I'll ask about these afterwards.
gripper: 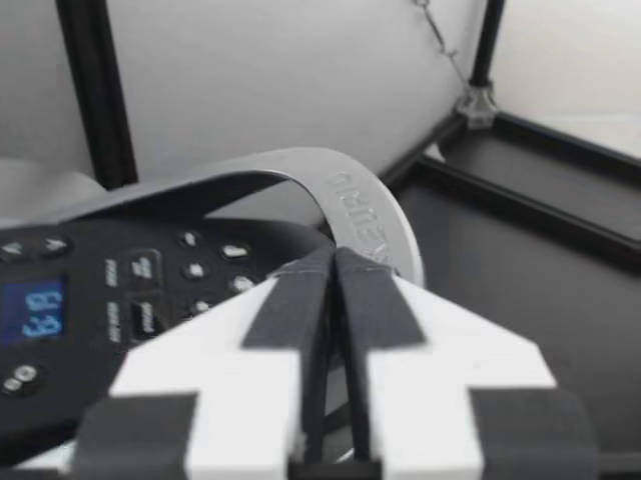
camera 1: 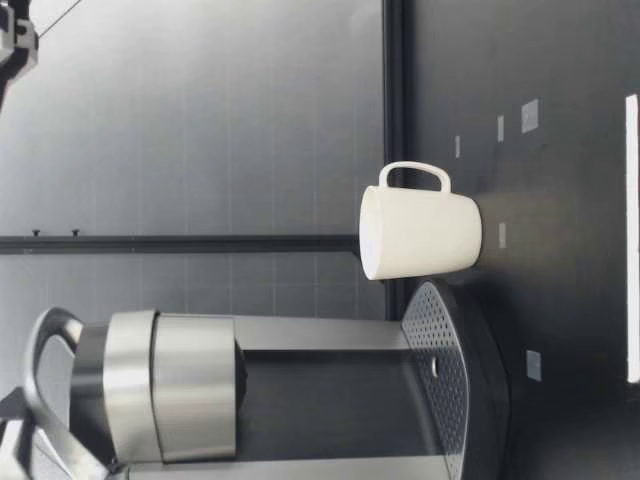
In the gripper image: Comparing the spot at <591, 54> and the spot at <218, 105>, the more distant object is the spot at <591, 54>.
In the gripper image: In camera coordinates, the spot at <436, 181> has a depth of 28.8 in.
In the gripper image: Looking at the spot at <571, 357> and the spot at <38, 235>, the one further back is the spot at <571, 357>.
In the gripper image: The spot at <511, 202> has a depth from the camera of 27.2 in.
